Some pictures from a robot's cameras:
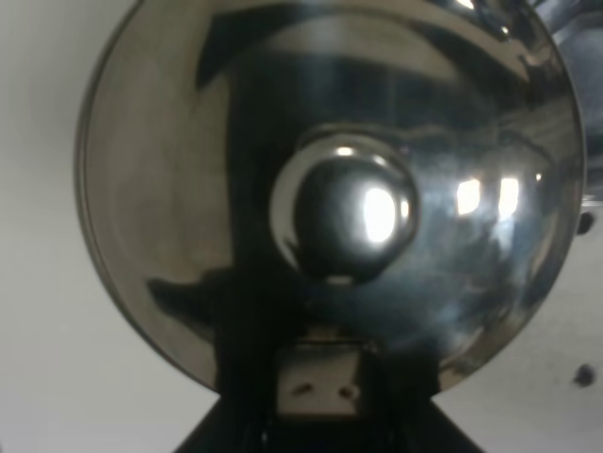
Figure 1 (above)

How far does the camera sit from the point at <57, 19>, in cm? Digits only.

28.1

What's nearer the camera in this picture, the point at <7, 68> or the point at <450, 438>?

point at <450, 438>

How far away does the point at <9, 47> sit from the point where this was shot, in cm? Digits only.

29.5

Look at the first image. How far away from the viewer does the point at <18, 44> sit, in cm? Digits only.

29.3

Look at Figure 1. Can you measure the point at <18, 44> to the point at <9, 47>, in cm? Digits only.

0.6

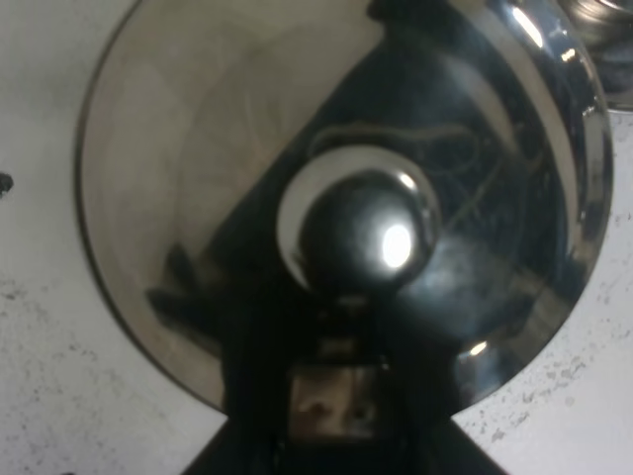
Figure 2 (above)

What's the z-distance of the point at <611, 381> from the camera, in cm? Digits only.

19.3

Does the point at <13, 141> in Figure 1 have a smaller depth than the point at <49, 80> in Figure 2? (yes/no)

no

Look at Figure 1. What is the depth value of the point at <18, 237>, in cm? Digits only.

33.0

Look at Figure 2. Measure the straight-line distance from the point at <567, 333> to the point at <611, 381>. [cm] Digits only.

2.2

